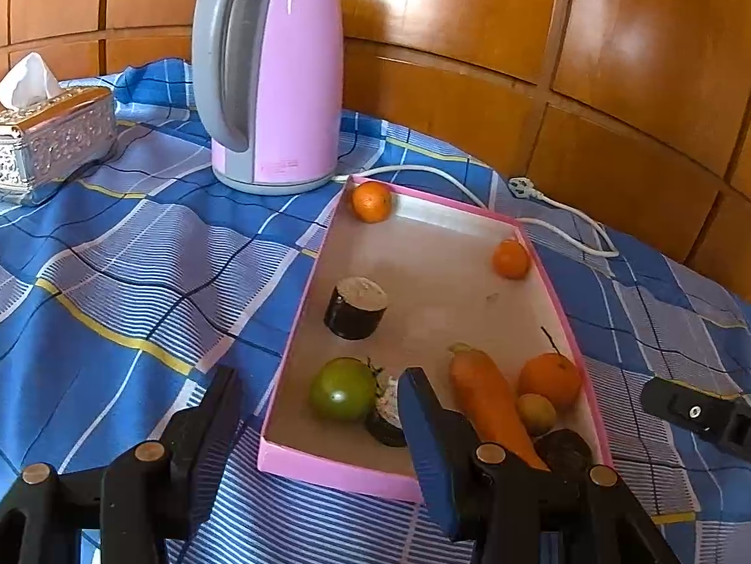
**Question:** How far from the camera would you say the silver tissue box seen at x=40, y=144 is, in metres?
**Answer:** 0.337 metres from the camera.

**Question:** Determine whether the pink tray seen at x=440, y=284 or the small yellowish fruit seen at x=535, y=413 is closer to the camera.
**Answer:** Pretty sure it's the small yellowish fruit.

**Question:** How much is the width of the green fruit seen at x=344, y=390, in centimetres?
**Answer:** Around 3.2 centimetres across.

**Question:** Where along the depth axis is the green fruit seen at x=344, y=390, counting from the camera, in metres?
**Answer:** 0.183 metres, roughly.

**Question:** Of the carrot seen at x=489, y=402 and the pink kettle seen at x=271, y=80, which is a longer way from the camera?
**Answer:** The farther one is the pink kettle.

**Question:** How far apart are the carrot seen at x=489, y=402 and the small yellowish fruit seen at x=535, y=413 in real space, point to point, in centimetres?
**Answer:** About 3.2 centimetres.

